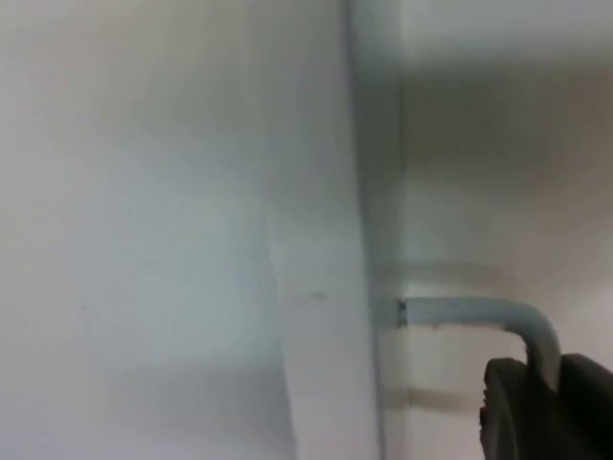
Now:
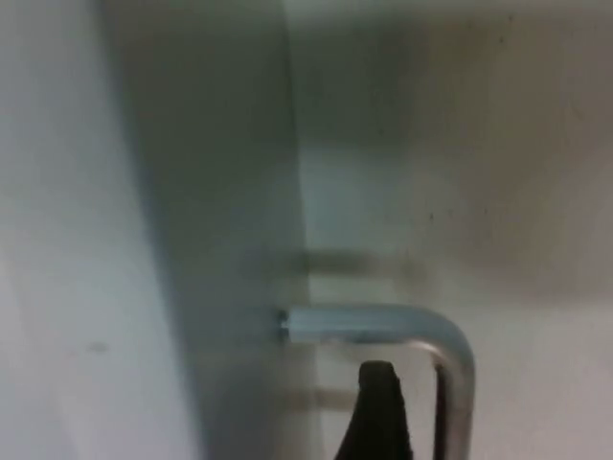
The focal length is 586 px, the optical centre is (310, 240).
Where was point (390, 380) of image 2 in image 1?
on the gripper
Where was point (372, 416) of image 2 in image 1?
on the gripper
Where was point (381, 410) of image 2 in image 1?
on the gripper
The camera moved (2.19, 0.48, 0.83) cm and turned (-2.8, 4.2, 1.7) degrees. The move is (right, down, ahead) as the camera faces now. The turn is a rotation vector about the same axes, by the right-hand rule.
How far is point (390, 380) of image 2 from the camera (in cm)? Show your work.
Match in image 1: it moves with the camera, so can't triangulate
Depth by eye: about 10.8 cm
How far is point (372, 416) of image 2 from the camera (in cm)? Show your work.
Match in image 1: it moves with the camera, so can't triangulate
Depth by eye: about 9.4 cm
